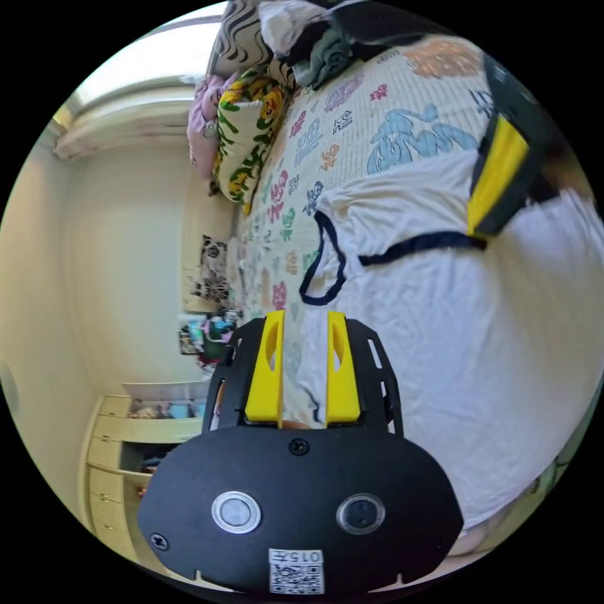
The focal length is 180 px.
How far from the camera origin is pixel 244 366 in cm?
7.8

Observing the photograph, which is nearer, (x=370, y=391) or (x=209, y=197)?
(x=370, y=391)

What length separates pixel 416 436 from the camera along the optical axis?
0.151 m

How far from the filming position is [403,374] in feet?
0.584

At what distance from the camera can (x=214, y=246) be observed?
1366mm

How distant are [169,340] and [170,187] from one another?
5.229ft

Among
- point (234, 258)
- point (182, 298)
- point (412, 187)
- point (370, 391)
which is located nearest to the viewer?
point (370, 391)

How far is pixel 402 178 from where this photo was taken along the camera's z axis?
15.5 cm

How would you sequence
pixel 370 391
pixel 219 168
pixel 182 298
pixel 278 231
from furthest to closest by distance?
pixel 182 298 → pixel 219 168 → pixel 278 231 → pixel 370 391

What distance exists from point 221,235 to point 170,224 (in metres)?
0.569

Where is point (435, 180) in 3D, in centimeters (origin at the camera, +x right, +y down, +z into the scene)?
(13.3, -12.9, 12.0)

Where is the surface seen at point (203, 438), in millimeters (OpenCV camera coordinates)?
(-35, 45, 44)

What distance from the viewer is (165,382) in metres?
1.581

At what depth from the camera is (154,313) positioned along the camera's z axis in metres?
1.447

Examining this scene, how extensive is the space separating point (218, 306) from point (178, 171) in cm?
147.5

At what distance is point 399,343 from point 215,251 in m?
1.563

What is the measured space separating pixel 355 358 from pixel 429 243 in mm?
144

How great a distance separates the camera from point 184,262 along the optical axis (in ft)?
4.795

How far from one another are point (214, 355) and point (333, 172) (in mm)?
1819

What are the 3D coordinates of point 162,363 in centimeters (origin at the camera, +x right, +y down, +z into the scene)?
(-161.2, 62.2, 154.3)

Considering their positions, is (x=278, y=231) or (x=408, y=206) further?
(x=278, y=231)

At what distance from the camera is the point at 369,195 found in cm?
20.0

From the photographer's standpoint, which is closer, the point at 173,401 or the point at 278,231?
the point at 278,231
